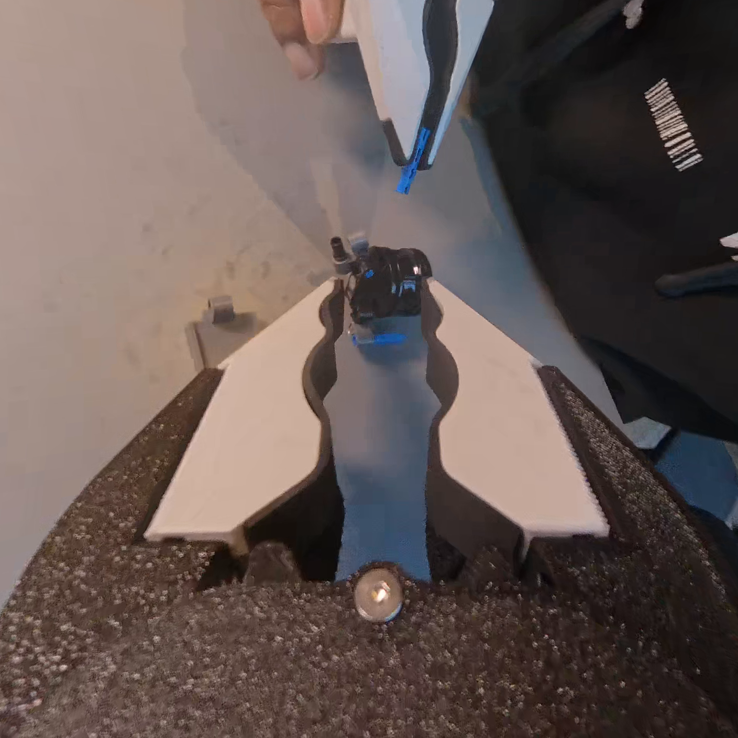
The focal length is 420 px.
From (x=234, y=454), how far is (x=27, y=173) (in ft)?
0.449

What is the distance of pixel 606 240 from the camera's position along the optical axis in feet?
0.682

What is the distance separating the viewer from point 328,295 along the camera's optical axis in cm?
12.2

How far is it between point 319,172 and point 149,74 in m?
0.076

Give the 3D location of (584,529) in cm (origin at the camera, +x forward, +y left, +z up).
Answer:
(6.5, -3.3, -2.4)

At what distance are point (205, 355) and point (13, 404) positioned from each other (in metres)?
0.054

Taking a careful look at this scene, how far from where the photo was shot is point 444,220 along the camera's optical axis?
8.74 inches

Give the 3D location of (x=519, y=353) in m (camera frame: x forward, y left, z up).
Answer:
(0.099, -0.036, 0.004)

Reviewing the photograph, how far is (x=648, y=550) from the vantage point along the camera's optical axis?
0.062m

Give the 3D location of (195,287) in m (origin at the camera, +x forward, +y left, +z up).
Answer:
(0.160, 0.065, 0.032)

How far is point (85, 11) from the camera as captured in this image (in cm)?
15.7

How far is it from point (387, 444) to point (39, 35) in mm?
203

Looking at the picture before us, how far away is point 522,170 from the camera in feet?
0.759

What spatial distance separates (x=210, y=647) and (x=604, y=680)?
4.3 cm

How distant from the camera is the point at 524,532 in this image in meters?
0.065

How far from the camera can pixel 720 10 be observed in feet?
0.507

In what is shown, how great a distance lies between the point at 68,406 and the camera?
138 mm

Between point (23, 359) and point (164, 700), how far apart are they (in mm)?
126
